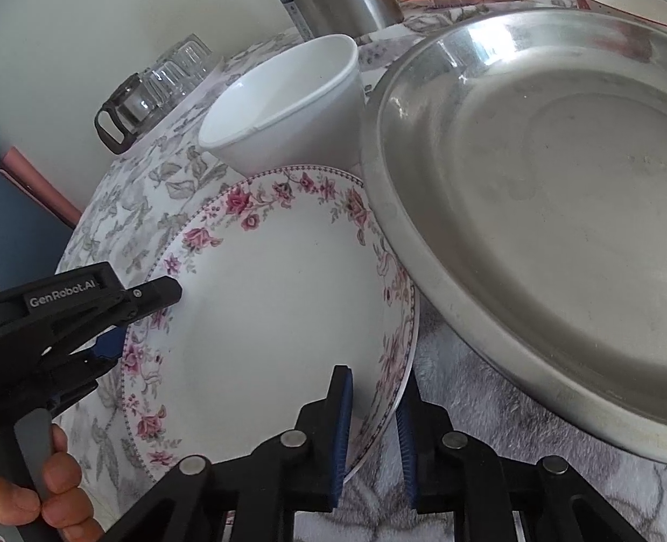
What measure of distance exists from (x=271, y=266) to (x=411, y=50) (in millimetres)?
136

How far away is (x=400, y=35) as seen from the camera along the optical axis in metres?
0.269

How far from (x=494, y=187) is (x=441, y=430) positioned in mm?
91

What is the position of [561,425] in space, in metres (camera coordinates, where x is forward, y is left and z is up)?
(0.087, -0.079, -0.054)

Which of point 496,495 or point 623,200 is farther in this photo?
point 623,200

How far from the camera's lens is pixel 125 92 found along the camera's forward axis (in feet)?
1.444

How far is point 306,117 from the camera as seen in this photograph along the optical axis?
15.3 centimetres

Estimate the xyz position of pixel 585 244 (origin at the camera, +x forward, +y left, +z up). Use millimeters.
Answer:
(88, -84, 11)

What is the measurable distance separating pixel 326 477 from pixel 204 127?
0.204 m

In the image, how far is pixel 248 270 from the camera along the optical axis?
0.188m

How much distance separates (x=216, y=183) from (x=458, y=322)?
25.2cm

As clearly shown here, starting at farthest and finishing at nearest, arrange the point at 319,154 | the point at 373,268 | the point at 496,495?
the point at 319,154
the point at 373,268
the point at 496,495

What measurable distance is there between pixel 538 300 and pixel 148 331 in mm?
210

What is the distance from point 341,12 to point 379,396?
1.207ft

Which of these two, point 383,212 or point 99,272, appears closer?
point 383,212

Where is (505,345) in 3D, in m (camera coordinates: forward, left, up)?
(0.059, -0.034, -0.015)

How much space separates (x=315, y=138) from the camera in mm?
169

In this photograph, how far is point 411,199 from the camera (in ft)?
0.317

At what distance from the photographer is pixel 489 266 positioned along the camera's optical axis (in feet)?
0.323

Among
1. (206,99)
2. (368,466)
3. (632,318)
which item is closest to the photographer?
(632,318)

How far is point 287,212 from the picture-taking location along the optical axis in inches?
7.37

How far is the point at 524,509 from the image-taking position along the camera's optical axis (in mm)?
53

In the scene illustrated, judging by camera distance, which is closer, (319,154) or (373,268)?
(373,268)
